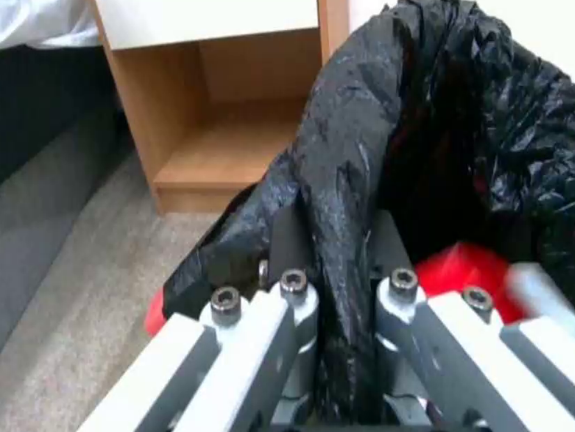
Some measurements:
which nearer point (51,236) vs point (30,75)	point (30,75)
which nearer point (111,266) vs point (9,12)	point (9,12)
which nearer point (351,207) vs point (159,26)	point (351,207)
viewer distance to point (34,49)	0.556m
point (351,207) to point (30,75) dist	0.653m
distance point (51,236) to point (111,266)	0.139m
